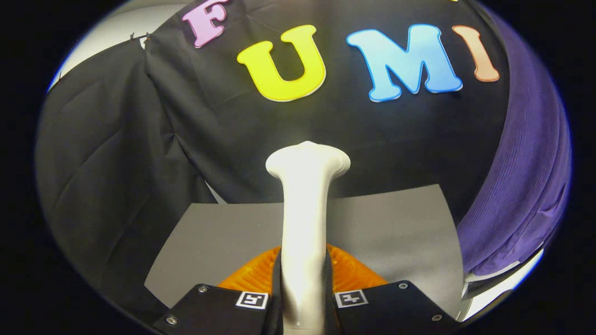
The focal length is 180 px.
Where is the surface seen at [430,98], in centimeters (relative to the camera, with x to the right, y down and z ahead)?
(47.0, -28.2, 48.3)

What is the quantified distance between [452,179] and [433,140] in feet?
0.842

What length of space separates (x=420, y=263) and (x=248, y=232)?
0.882 ft

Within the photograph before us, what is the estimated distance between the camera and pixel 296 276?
0.320ft

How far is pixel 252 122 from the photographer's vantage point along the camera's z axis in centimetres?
69.9

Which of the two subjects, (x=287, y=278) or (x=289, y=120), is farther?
(x=289, y=120)

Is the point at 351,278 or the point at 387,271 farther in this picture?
the point at 387,271

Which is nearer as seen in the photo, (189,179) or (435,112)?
(435,112)

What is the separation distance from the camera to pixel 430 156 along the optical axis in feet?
1.965

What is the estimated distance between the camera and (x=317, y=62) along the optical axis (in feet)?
1.740

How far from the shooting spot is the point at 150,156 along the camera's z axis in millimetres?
654

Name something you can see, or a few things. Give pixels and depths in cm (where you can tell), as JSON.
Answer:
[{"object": "purple garment", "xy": [525, 183]}, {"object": "flat grey mat", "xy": [385, 229], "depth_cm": 20.7}, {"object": "light grey room wall", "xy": [120, 27]}, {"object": "small square black-and-white marker", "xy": [252, 299], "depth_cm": 6.1}, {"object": "garment steamer", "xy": [305, 229], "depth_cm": 12.3}]

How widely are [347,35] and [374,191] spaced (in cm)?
72.2

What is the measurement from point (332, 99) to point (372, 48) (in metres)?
0.265

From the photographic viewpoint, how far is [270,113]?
66.8cm

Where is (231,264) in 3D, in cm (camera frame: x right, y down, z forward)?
(-10.6, 17.7, 24.2)

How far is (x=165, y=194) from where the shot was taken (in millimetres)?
713

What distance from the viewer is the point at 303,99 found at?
61.8cm
